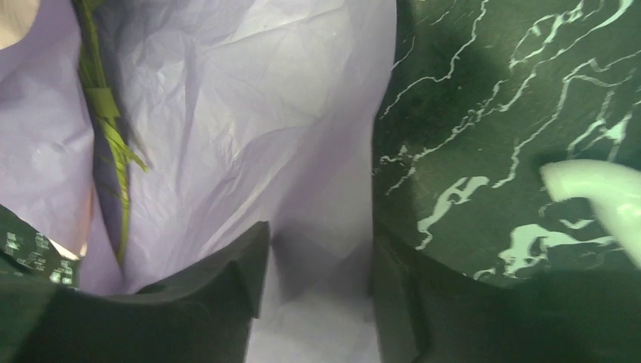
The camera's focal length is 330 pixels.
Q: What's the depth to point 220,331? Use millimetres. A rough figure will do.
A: Approx. 89 mm.
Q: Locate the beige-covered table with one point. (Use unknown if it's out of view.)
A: unknown
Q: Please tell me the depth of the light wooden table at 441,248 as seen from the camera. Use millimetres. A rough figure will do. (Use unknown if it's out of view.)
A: unknown
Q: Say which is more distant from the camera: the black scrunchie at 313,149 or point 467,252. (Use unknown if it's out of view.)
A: unknown
